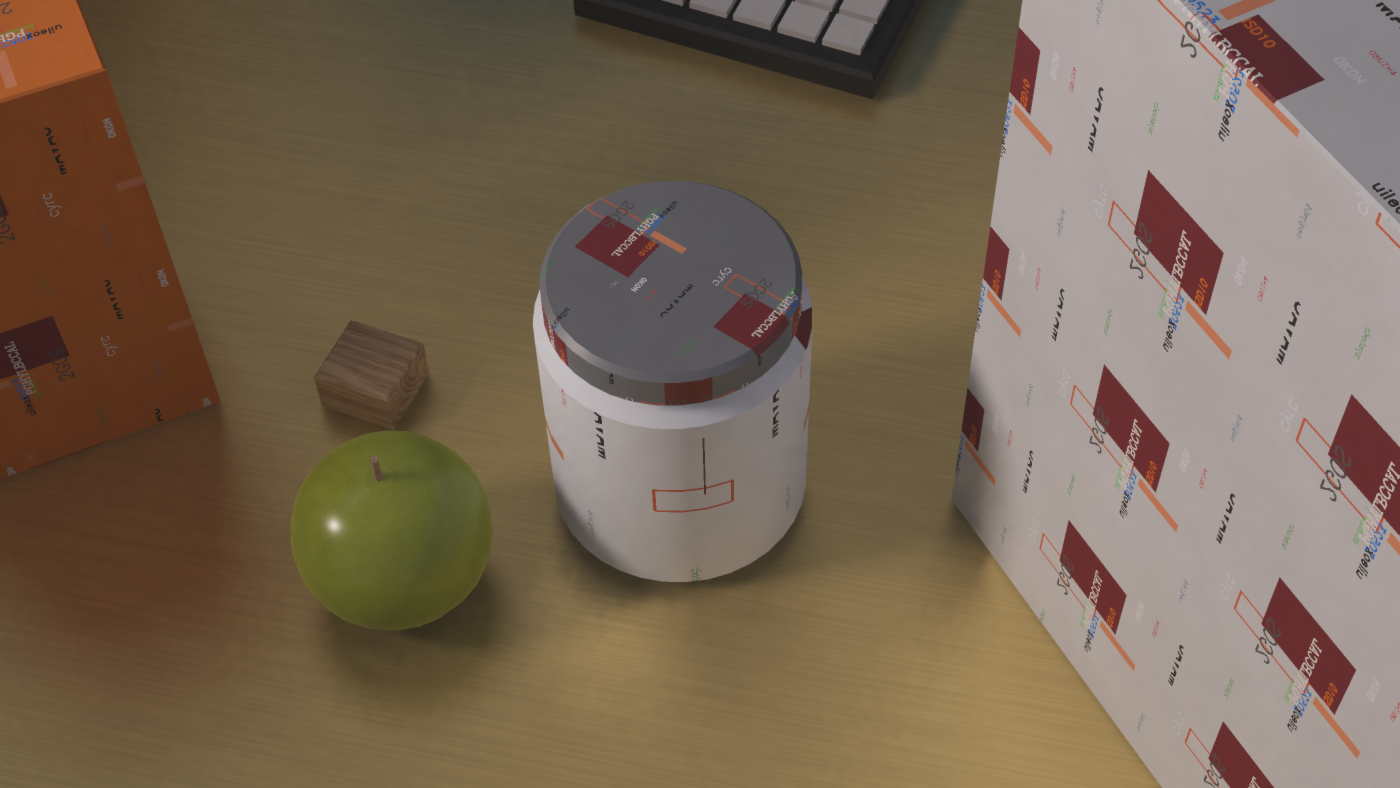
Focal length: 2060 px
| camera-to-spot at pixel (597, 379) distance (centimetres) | 60.4 |
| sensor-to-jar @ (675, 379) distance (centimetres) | 59.5 |
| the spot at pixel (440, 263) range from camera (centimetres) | 76.9 |
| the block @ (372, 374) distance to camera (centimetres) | 71.5 |
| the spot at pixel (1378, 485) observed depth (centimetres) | 46.0 |
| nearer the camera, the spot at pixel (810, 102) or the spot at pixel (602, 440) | spot at pixel (602, 440) |
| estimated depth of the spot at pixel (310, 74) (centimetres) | 83.0 |
